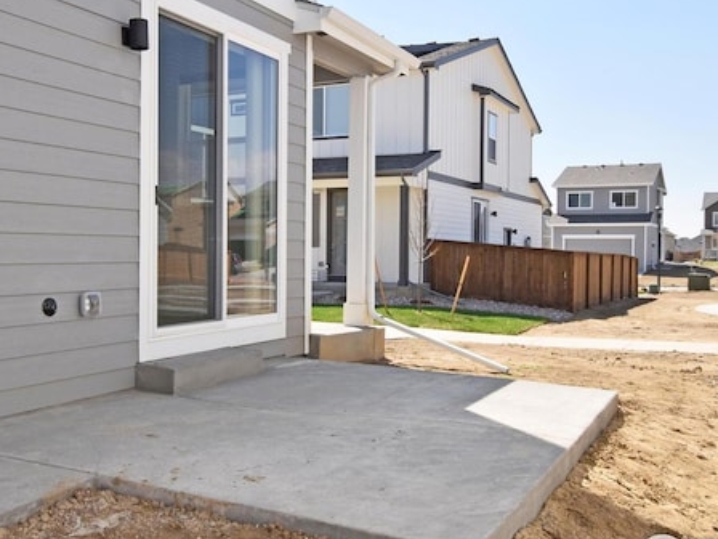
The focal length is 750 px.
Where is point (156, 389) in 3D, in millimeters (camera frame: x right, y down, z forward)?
(-1292, 761, 4710)

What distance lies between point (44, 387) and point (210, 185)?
6.36 ft

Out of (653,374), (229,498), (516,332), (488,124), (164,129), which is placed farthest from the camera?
(488,124)

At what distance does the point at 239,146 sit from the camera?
18.8 ft

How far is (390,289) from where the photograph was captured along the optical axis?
16.9 metres

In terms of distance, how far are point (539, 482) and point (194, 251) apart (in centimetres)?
306

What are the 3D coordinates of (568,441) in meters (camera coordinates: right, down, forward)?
(1.05, 0.87, 3.82)

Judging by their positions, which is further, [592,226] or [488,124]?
[592,226]

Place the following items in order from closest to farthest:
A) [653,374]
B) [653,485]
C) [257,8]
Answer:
[653,485] → [257,8] → [653,374]

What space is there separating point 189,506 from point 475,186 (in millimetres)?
17864

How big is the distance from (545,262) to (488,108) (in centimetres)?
592

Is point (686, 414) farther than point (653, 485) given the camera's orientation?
Yes

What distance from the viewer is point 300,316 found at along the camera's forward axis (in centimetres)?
661

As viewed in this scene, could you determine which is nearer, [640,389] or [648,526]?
[648,526]

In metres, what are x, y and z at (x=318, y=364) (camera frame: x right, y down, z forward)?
(-0.34, 0.79, 6.16)

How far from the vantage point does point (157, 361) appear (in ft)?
16.1

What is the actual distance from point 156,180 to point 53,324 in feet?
3.98

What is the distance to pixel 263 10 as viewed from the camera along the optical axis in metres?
6.08

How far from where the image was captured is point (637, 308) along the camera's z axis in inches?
721

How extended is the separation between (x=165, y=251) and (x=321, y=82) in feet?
11.4

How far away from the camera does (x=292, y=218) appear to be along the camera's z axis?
21.4 feet

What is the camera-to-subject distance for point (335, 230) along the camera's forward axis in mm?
17577

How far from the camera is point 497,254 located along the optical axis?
55.1 ft
